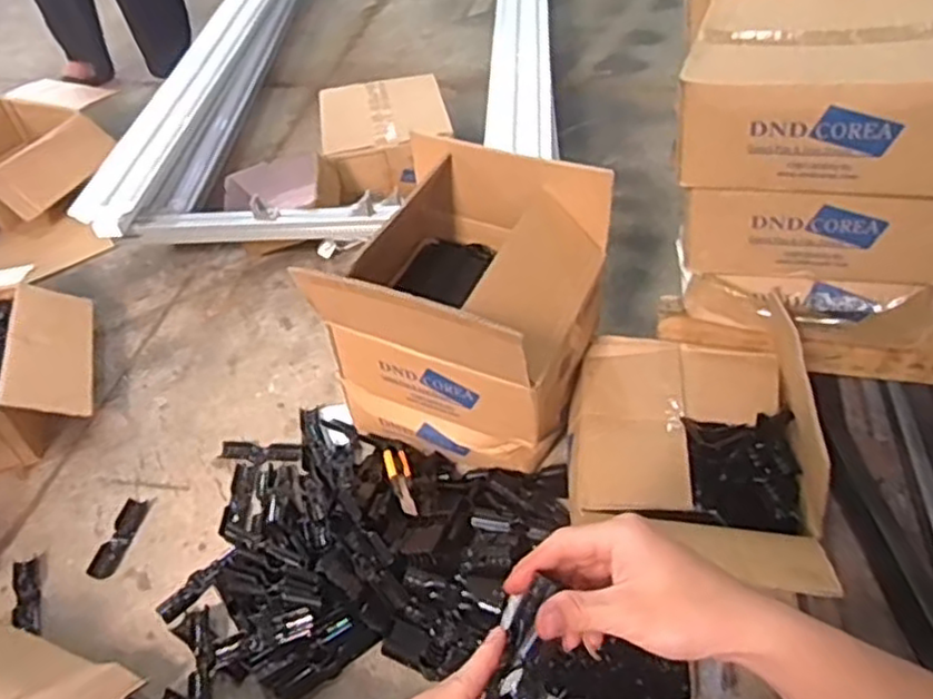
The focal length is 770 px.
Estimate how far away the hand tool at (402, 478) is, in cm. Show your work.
Opposite edges: (392, 450), (411, 516)
Actual span across the view: about 9.7 cm
Span in the image = sqrt((411 - 392)^2 + (516 - 450)^2) = 69 px
Distance = focal length * actual span / span in the image = 770 * 9.7 / 69 = 108.2 cm
